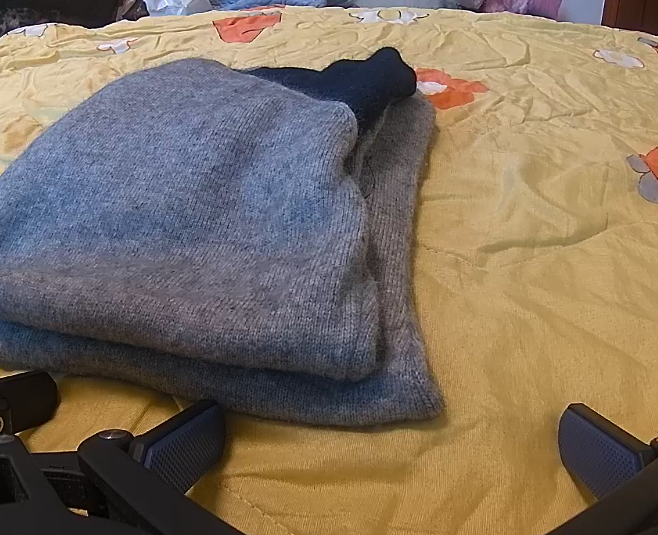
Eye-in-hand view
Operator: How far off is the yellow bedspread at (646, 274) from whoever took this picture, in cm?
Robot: 20.6 centimetres.
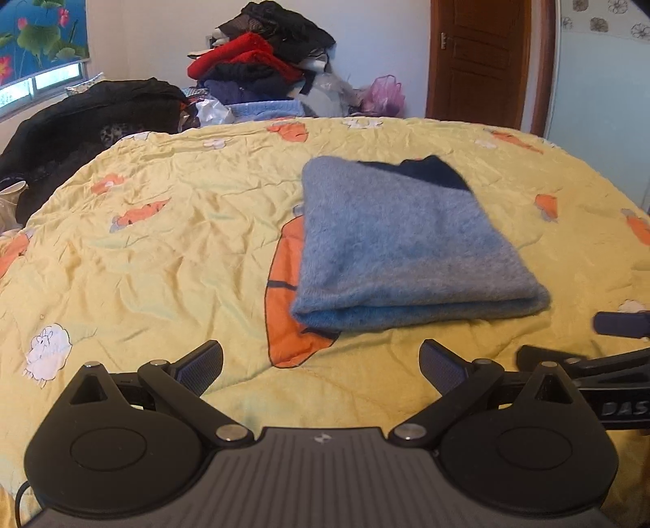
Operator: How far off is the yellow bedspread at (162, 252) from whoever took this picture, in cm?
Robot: 29.5 centimetres.
